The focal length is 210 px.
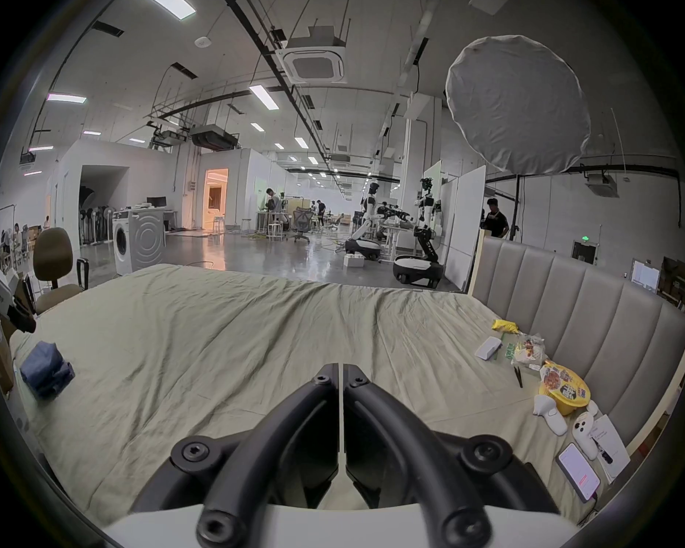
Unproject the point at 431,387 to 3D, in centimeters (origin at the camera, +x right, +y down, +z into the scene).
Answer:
(20.2, 25.7, 40.2)

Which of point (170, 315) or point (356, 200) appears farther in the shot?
point (356, 200)

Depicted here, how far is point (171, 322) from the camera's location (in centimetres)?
49.1

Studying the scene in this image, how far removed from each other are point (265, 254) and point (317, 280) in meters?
1.72

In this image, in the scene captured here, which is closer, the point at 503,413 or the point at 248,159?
the point at 503,413

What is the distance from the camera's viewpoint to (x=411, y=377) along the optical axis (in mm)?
436

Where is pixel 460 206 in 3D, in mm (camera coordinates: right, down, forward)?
(1870, -1075, 2853)

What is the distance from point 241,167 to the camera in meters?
6.04

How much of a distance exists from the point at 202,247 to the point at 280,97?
457.1cm

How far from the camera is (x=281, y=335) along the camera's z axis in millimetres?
550

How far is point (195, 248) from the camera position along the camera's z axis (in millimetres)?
3896

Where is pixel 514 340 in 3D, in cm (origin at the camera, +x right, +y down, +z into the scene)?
(63.6, 24.3, 57.3)

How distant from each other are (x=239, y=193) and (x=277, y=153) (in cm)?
222.4

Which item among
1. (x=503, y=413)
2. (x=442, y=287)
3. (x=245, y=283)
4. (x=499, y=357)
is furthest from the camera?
(x=442, y=287)

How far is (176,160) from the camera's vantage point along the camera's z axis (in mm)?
5073

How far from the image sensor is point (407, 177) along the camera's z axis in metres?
5.34

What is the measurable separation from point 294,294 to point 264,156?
306.14 inches

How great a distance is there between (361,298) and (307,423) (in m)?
0.82

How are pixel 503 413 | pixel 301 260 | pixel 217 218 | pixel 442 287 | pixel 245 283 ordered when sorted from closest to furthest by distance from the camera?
pixel 503 413, pixel 245 283, pixel 442 287, pixel 301 260, pixel 217 218

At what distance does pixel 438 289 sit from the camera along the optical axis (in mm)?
2728

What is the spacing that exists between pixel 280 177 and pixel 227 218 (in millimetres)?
2582

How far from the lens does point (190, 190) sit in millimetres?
5742
